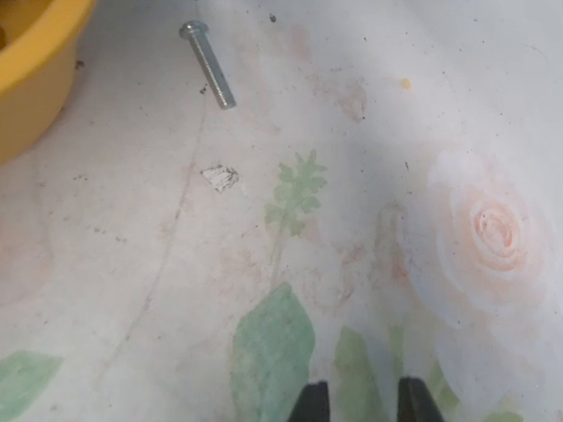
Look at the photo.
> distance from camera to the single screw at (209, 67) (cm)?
Close to 17.1 cm.
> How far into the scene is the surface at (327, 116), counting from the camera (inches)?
Roughly 7.3 in from the viewpoint.
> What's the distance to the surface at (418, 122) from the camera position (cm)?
Roughly 20.3 cm.
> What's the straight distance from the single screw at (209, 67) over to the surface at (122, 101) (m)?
Best guess: 0.035 m.
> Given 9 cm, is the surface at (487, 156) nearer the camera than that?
No
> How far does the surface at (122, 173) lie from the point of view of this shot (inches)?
That's 6.1 in.
